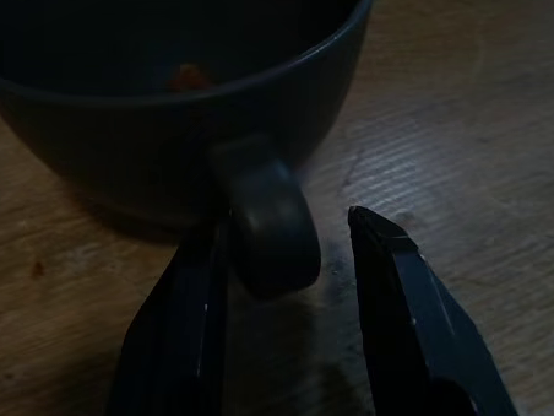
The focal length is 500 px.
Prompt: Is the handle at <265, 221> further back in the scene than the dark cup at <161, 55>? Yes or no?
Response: no

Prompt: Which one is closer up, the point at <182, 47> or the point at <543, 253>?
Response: the point at <543, 253>

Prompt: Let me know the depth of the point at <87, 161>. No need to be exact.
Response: around 11 cm

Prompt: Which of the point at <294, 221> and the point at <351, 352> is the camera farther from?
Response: the point at <351, 352>

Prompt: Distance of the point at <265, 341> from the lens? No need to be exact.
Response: around 13 cm

